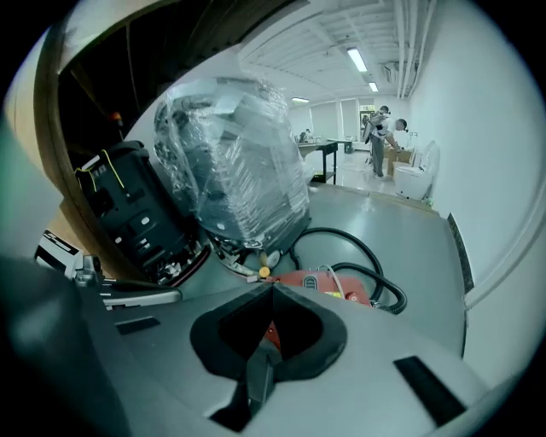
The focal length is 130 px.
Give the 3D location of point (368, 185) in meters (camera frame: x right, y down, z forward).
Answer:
(1.769, -0.633, 2.014)

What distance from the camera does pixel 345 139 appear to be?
4935 millimetres

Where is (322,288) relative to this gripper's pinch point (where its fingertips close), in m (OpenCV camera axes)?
(0.126, 0.107, 0.167)

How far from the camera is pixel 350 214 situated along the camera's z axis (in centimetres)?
111.7

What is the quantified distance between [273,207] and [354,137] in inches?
259.97

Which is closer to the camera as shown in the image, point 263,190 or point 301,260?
point 263,190

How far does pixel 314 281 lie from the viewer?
261 millimetres

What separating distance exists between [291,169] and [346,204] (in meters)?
0.905

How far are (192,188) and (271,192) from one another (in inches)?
14.88

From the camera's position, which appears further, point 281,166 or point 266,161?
point 281,166

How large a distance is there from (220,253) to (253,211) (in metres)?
0.474

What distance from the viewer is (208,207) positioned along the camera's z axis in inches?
23.45

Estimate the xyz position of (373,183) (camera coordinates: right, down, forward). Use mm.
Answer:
(1955, -719, 2094)

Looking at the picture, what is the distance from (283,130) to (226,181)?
0.417 meters

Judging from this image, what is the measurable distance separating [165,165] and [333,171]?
2.358 meters

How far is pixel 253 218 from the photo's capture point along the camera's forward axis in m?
0.599

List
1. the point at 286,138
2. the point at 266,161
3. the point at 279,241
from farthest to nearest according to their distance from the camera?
the point at 279,241, the point at 286,138, the point at 266,161

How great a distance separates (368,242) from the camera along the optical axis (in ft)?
2.658

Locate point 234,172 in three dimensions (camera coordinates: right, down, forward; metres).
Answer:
(-0.148, -0.182, 0.472)

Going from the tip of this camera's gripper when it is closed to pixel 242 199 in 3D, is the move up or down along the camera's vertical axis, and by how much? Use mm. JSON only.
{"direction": "up", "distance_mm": 140}

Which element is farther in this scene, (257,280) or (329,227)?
(329,227)

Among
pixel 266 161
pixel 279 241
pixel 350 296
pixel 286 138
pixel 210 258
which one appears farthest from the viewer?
pixel 210 258

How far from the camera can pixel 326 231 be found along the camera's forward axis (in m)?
1.008

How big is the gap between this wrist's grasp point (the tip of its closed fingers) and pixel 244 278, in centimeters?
77.1

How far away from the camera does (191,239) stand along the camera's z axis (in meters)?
0.933

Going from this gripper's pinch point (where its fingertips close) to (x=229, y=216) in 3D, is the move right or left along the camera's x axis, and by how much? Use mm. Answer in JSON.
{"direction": "left", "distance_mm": 186}

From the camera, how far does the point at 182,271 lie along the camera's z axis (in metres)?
0.813
